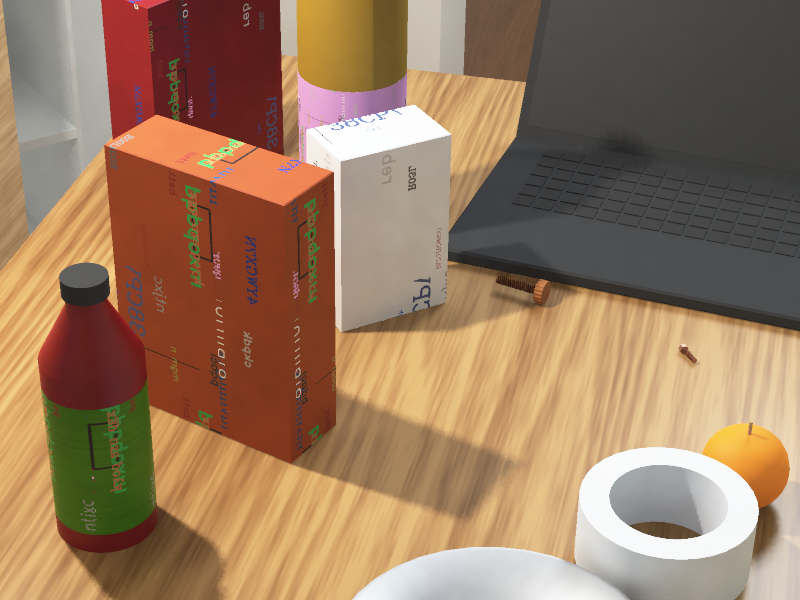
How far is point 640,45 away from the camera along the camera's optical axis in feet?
5.321

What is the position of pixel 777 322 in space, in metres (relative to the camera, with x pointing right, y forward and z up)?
(0.297, 1.404, -0.018)

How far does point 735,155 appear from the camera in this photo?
1598 millimetres

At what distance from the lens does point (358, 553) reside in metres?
1.171

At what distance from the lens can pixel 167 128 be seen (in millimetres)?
1229

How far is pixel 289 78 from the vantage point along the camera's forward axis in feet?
5.846

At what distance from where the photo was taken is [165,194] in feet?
3.926

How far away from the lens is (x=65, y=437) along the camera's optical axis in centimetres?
112.3

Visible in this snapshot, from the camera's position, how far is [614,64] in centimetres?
162.9

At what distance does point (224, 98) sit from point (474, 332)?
0.327m

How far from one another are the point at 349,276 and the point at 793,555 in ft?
1.316

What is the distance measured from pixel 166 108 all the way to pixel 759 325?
0.519m

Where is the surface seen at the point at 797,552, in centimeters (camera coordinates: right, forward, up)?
(26.2, 117.7, -16.6)

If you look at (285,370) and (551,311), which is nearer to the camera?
(285,370)

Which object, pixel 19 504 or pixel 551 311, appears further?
pixel 551 311

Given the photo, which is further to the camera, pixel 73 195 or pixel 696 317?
pixel 73 195

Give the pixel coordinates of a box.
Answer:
[387,212]

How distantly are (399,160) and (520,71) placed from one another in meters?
1.930
